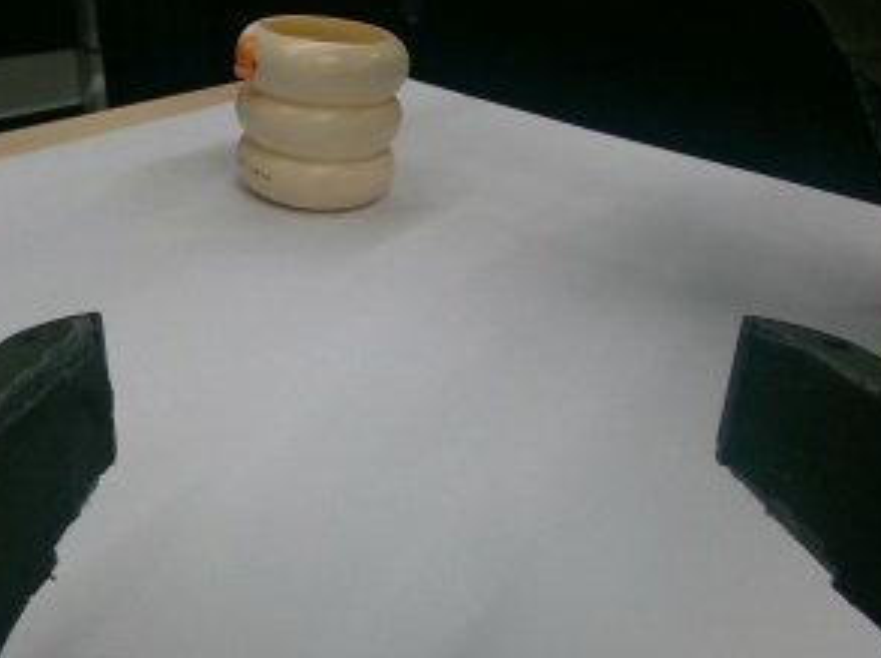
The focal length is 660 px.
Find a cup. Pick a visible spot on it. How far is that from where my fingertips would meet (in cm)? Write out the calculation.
Where the fingertips would meet: at (413, 341), depth ≈ 11.4 cm
Cup: at (320, 64), depth ≈ 35.2 cm
Forward = object depth - fingertip depth = 35.2 - 11.4 = 23.8 cm
Right of the fingertips ≈ -3.0 cm
Down from the fingertips ≈ -13.4 cm
Total distance = √(forward² + right² + down²) = √(23.8² + (-3.0)² + (-13.4)²) = 27.5 cm
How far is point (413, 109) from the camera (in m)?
0.596
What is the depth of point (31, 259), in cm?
32.5
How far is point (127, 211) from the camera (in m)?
0.379
